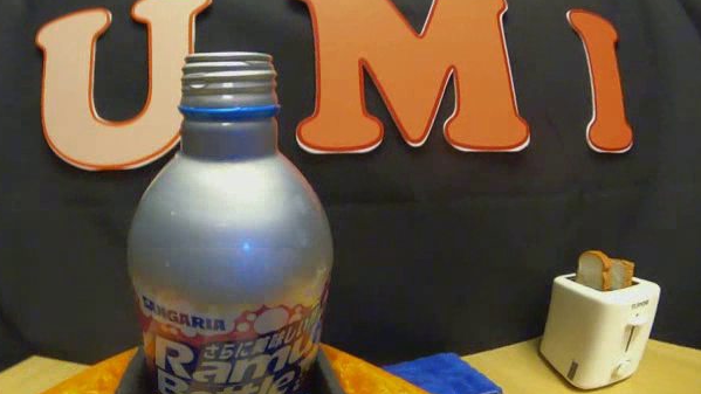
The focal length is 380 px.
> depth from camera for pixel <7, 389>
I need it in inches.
12.8 in
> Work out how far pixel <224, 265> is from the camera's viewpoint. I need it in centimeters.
8.6 cm
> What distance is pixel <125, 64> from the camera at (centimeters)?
46.9 cm
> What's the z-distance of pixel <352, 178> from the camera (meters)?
0.524 m
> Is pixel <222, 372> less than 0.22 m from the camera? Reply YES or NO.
YES
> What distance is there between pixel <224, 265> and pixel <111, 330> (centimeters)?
57.5 cm
